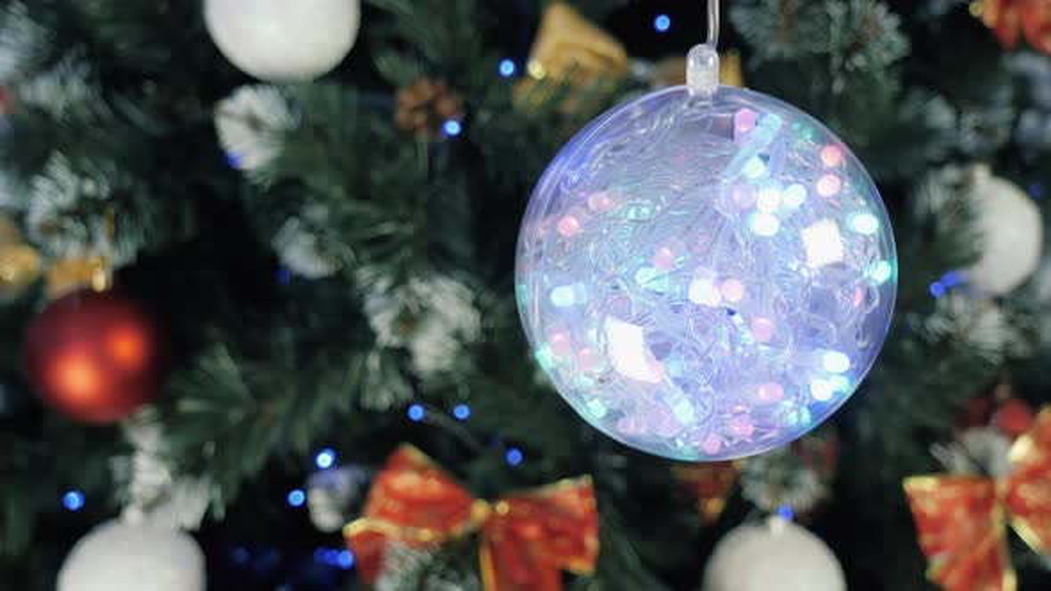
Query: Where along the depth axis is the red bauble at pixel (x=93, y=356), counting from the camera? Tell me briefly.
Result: Roughly 28in from the viewpoint.
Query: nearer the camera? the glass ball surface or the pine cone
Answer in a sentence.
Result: Pretty sure it's the glass ball surface.
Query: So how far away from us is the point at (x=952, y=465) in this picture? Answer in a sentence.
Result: It's roughly 31in from the lens.
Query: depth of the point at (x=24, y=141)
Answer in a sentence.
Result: It's about 28in away.
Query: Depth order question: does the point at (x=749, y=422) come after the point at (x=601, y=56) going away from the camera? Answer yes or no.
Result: no
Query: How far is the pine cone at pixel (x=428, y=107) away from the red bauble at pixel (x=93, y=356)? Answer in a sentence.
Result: I get 7in.
